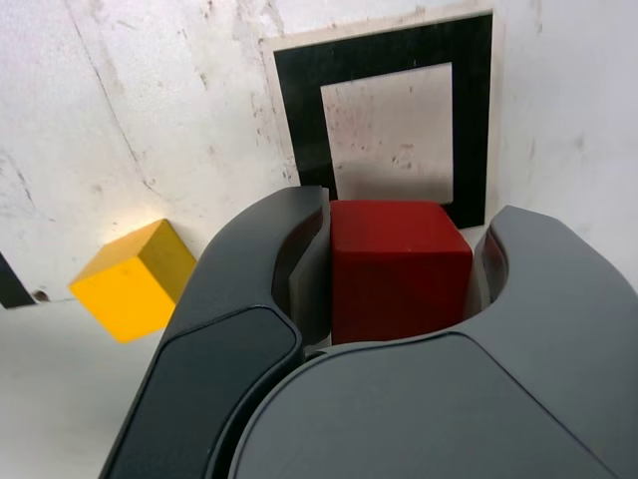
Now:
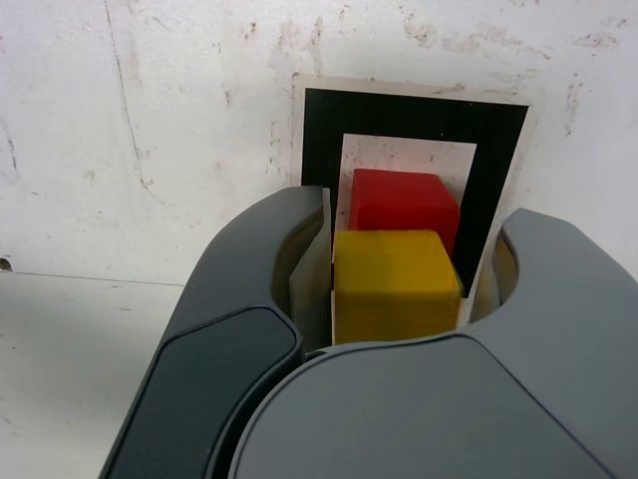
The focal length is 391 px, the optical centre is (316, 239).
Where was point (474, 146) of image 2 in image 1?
[449, 65]
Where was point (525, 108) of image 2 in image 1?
[490, 16]
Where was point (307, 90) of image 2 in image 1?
[275, 53]
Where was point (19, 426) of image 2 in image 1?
[91, 454]
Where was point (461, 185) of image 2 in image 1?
[447, 109]
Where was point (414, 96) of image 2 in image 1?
[378, 31]
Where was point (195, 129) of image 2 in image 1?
[182, 119]
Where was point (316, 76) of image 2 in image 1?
[280, 37]
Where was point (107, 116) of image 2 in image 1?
[99, 127]
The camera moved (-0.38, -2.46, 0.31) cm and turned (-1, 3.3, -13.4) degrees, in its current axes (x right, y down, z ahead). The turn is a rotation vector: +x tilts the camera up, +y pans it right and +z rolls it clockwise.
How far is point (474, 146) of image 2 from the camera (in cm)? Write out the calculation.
Same point in image 1: (449, 65)
Lens distortion: small
Corrected for the turn = (449, 65) rotated by (1, -3.3, 13.4) degrees = (462, 93)
Disparity in y = 93 − 146 = -53 px
Pixels from centre = 93 − 239 = -146 px
Depth = (focal length × move down − pixels from centre × move ahead) ÷ disparity = (391 × (-2.46) − (-146) × 0.31) ÷ (-53) = (-961.86 − (-45.26)) ÷ (-53) = -916.6 ÷ (-53) = 17.3 cm
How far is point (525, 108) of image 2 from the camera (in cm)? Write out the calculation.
Same point in image 1: (490, 16)
Lens distortion: small
Corrected for the turn = (490, 16) rotated by (1, -3.3, 13.4) degrees = (512, 56)
Disparity in y = 56 − 108 = -52 px
Pixels from centre = 56 − 239 = -183 px
Depth = (focal length × move down − pixels from centre × move ahead) ÷ disparity = (391 × (-2.46) − (-183) × 0.31) ÷ (-52) = (-961.86 − (-56.73)) ÷ (-52) = -905.13 ÷ (-52) = 17.4 cm
